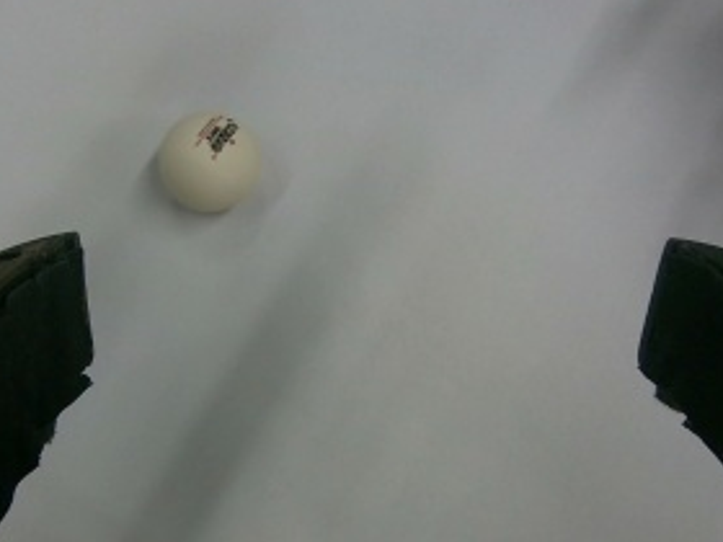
<question>What's the distance from my viewpoint to the ping-pong ball (centimeters)? No need to be exact.</question>
<answer>21 centimeters</answer>
<question>Let's figure out how wide the ping-pong ball is. Use centimeters. No need to be exact.</question>
<answer>4 centimeters</answer>
